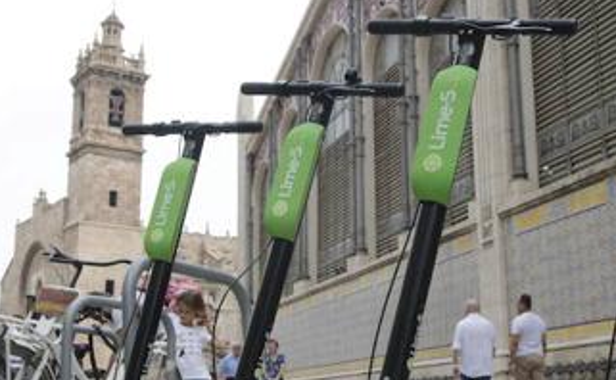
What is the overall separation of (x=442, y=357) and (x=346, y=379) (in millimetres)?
4654

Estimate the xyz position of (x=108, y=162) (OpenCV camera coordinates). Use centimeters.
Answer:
(-1342, -187, 6123)

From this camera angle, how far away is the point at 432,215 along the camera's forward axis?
7.41 feet

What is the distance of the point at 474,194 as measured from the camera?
49.3 ft

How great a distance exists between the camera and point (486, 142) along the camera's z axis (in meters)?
14.1

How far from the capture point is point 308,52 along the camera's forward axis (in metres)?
23.8

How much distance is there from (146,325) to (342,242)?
18132 mm

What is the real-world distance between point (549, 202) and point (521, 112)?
187cm

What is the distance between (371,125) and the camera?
1983cm

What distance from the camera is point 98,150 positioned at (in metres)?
61.1

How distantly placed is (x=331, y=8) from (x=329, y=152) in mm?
3569

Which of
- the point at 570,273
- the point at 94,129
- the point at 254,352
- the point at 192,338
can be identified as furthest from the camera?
the point at 94,129

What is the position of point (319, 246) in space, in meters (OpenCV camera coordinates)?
(0.30, 1.44, 22.64)

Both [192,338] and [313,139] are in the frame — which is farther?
[192,338]

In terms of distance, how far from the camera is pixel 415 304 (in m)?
2.21

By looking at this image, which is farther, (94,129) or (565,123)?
(94,129)

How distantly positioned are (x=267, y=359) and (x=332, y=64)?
9.78 meters

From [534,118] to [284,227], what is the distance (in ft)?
37.3

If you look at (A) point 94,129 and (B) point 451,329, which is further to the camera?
(A) point 94,129

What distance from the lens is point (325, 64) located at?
22877 mm

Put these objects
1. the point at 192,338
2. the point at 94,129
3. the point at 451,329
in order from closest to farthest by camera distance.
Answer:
1. the point at 192,338
2. the point at 451,329
3. the point at 94,129

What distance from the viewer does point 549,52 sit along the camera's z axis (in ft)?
43.6

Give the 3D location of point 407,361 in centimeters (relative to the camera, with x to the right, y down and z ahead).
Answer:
(25, 43, 219)
